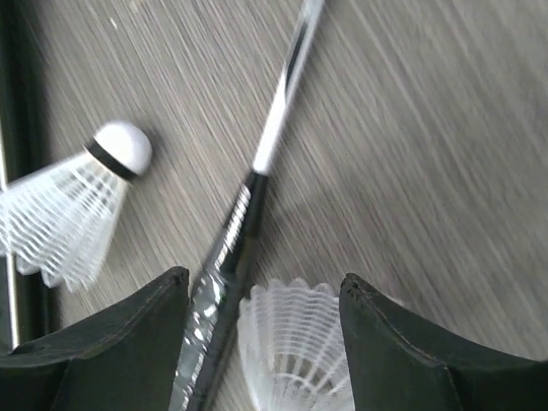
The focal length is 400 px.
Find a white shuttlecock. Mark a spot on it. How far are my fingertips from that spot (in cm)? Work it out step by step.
Where the fingertips would meet: pixel (261, 278), depth ≈ 14.9 cm
White shuttlecock: pixel (55, 217), depth ≈ 17.7 cm
Forward = object depth - fingertip depth = 17.7 - 14.9 = 2.8 cm
Right of the fingertips ≈ -9.3 cm
Down from the fingertips ≈ -2.3 cm
Distance = √(forward² + right² + down²) = √(2.8² + (-9.3)² + (-2.3)²) = 10.0 cm
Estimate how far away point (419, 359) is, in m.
0.068
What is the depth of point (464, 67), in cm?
15.4
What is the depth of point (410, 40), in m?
0.160
